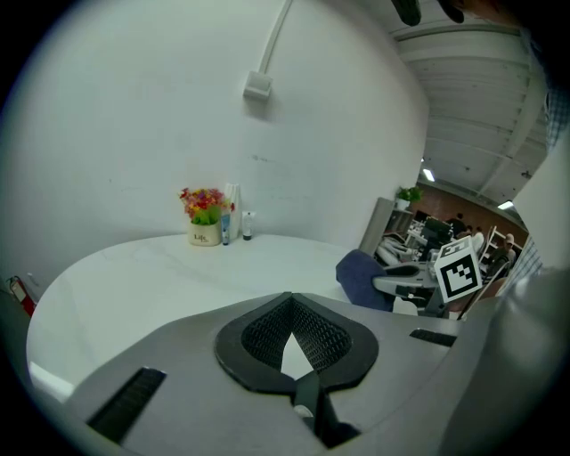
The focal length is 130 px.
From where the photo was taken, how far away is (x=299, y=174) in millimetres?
584

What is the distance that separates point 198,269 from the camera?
33.7cm

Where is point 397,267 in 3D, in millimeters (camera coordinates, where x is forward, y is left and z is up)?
(236, -237, -85)

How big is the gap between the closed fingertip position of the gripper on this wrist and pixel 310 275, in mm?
329

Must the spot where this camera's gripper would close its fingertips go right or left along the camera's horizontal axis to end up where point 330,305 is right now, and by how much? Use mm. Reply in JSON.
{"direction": "right", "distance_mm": 23}

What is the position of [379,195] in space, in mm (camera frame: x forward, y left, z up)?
(942, -744, 264)

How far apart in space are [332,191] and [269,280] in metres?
0.58

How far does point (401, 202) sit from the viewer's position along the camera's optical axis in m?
1.05

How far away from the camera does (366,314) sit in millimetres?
70

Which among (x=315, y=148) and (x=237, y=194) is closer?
(x=237, y=194)

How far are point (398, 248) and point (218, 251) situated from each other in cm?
138.2

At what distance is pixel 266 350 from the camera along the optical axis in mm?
69

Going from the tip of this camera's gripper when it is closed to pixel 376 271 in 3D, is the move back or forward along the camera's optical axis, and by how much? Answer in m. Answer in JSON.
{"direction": "forward", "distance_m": 0.132}

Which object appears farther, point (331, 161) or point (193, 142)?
point (331, 161)

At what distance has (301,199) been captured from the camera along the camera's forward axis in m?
0.64

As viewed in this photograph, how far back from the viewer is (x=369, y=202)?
0.91 meters

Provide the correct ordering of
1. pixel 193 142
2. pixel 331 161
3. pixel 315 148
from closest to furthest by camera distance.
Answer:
pixel 193 142, pixel 315 148, pixel 331 161

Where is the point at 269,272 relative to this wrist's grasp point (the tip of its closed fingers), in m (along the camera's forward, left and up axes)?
(0.284, 0.062, -0.083)

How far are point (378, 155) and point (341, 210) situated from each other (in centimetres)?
49.3

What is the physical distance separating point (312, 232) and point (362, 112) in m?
0.76

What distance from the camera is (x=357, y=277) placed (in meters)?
0.26

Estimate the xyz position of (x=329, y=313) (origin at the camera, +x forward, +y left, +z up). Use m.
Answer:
(0.074, -0.027, -0.054)

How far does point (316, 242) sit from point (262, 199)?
0.32m

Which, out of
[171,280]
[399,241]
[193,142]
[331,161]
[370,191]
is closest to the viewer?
[171,280]

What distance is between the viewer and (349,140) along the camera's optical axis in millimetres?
611

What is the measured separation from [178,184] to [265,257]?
1.360 ft

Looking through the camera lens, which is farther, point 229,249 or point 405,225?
point 405,225
